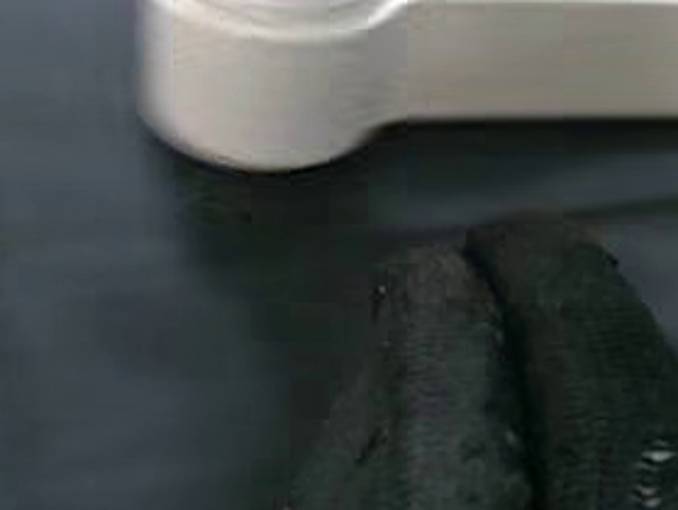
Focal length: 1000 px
- What's the distance to point (423, 298) from the camera position?
A. 0.4 inches B. 1.6 inches C. 3.1 inches D. 0.8 inches
- C
- Who is nearer to the camera, point (440, 111) or point (610, 350)?
A. point (440, 111) B. point (610, 350)
- B
- Say the depth of point (506, 18).
A. 9.0 inches B. 15.0 inches
- A
